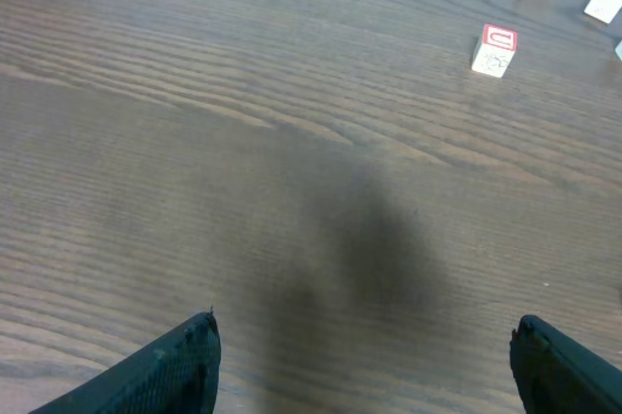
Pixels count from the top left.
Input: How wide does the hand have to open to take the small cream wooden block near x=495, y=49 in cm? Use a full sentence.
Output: The real-world width of the small cream wooden block near x=495, y=49 is close to 3.2 centimetres.
